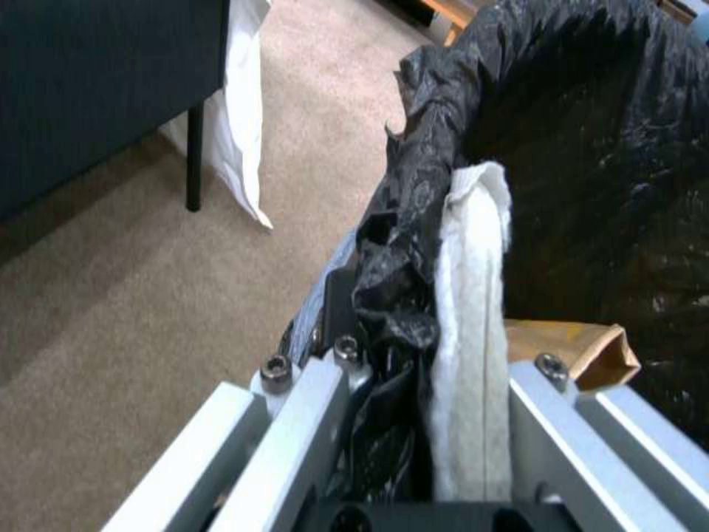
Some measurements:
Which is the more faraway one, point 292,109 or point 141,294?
Point 292,109.
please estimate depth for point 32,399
17.3 inches.
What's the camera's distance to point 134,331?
20.7 inches.
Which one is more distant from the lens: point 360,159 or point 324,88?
Point 324,88.
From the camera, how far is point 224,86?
23.4 inches.
